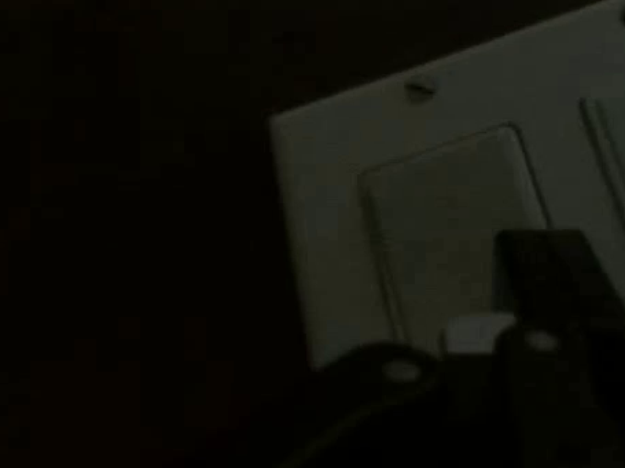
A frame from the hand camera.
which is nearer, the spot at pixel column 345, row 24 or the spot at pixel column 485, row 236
Going with the spot at pixel column 485, row 236.

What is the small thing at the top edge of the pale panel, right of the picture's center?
It looks like a screw that holds the panel in place.

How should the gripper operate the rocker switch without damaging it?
Press gently on one end.

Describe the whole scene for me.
The photo is very dark and shows a pale wall switch plate tilted at an angle, with a wide rocker switch and part of another one at the right edge. Dark gripper parts reach in from the bottom right, in front of the plate. The left side is almost completely black.

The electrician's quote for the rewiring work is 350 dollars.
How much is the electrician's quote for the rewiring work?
The electrician's quote is 350 dollars.

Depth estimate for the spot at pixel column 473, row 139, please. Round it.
Close to 19cm.

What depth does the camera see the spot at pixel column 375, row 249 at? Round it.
That's 19cm.

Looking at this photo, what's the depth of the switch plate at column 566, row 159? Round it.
18cm or so.

